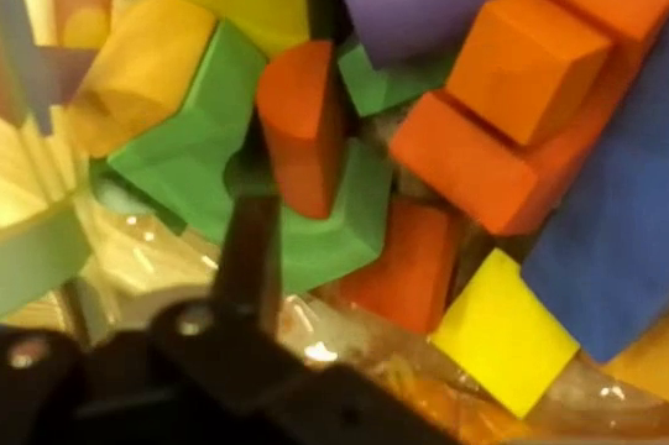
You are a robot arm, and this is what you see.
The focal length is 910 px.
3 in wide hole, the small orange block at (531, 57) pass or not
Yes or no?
yes

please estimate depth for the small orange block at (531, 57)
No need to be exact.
8 in

